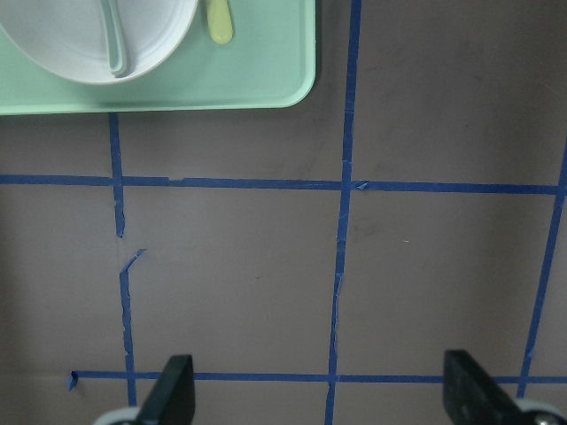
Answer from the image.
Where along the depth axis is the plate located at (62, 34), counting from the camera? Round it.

It's 39 cm away.

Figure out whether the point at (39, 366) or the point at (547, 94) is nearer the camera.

That's the point at (547, 94).

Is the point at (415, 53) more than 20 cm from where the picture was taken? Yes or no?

Yes.

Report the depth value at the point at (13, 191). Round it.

43 cm or so.

